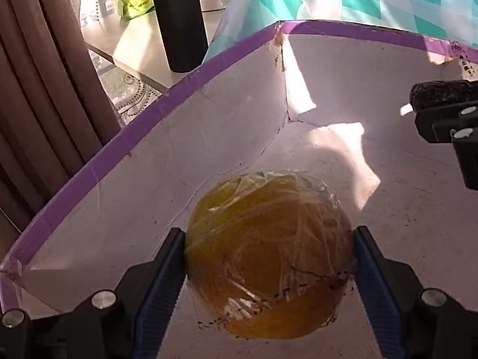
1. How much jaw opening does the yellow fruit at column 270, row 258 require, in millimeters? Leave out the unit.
55
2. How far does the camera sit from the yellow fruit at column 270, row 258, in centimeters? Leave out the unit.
9.2
